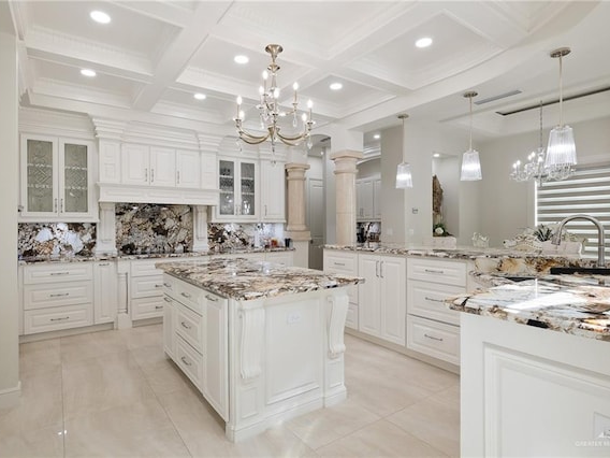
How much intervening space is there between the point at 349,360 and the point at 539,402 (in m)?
2.32

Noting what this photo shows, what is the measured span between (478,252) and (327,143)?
13.9 feet

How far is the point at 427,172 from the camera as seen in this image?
5291 millimetres

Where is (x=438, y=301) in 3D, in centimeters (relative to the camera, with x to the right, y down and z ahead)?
(116, 63, 321)

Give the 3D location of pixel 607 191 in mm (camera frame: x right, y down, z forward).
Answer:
(4067, -500, 5062)

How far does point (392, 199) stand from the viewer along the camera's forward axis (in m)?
5.25

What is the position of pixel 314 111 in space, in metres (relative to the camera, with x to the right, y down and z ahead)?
(0.11, -1.50, 4.65)

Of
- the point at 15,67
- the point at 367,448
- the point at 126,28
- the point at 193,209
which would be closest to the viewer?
the point at 367,448

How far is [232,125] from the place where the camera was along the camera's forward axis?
5164 millimetres

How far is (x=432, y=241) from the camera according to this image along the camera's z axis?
4574 mm

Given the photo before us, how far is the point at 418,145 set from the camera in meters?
5.18

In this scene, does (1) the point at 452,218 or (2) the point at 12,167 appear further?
(1) the point at 452,218

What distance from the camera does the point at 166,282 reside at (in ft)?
10.2

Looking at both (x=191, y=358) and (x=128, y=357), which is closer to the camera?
(x=191, y=358)

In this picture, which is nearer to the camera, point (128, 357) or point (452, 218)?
point (128, 357)

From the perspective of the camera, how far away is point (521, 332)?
114cm

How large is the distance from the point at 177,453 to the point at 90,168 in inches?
148

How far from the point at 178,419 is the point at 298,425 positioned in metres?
0.76

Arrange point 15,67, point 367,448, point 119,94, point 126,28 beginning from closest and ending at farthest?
point 367,448 < point 15,67 < point 126,28 < point 119,94

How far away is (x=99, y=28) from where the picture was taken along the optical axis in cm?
291

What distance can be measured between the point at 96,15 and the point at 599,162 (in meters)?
6.07

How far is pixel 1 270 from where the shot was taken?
2410 mm

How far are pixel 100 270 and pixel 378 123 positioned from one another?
151 inches
